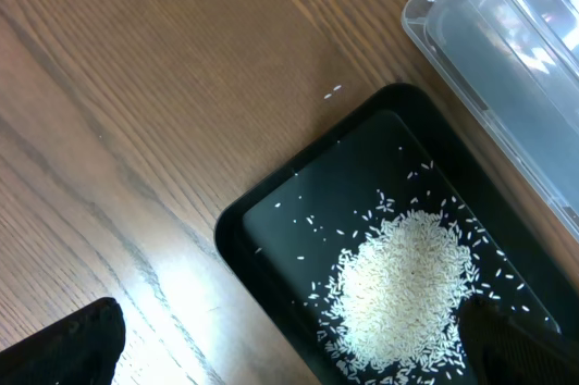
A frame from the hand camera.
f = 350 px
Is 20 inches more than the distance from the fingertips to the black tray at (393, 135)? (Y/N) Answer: Y
